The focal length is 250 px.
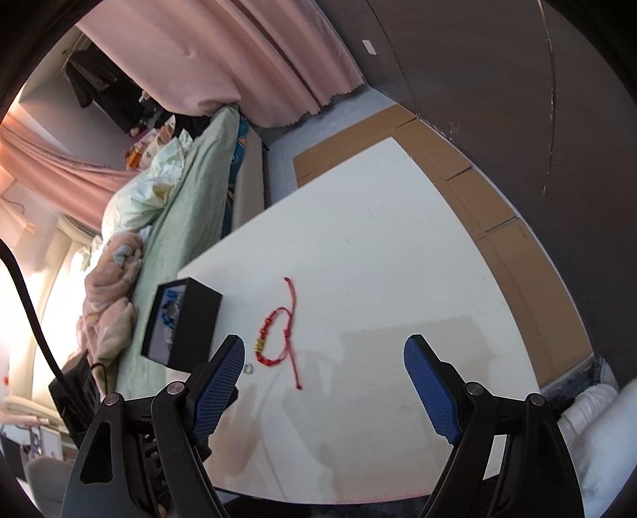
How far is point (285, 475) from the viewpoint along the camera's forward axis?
0.163 metres

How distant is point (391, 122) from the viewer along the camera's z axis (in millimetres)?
990

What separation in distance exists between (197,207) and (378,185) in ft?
1.727

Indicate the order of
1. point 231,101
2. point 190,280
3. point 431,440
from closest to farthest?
point 431,440, point 190,280, point 231,101

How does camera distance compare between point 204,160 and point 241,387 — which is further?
point 204,160

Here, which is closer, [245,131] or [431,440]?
[431,440]

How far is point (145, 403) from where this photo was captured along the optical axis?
6.2 centimetres

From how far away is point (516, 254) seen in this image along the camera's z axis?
19.67 inches

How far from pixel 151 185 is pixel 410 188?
0.816 meters

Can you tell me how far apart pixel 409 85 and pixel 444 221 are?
38.08 inches

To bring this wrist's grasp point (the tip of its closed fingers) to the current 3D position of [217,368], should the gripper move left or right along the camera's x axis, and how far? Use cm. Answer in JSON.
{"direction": "left", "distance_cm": 4.1}

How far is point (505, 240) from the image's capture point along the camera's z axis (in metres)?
0.531

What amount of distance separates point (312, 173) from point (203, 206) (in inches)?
25.24

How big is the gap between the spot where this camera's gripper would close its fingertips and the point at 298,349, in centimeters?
9.7

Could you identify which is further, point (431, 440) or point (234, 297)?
point (234, 297)

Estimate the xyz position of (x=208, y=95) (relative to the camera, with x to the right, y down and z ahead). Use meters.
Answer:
(-0.644, -1.014, 1.005)

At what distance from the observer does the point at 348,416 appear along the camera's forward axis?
167 mm

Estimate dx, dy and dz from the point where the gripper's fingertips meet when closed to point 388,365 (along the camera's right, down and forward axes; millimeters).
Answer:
(49, 32, 41)

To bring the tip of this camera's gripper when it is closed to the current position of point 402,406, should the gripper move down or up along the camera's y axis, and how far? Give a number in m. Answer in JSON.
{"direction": "down", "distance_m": 0.058}

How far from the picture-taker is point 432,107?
70.5cm

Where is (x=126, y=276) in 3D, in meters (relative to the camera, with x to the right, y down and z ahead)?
(-0.540, 0.006, 0.517)

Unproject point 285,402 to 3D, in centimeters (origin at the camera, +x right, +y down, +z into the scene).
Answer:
(-3.3, 11.6, 20.0)

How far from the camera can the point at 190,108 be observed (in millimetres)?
992

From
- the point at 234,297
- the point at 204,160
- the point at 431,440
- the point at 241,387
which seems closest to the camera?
the point at 431,440

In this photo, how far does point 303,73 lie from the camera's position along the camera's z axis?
1087 millimetres

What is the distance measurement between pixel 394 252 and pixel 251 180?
93.6 cm

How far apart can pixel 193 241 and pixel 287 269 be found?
14.53 inches
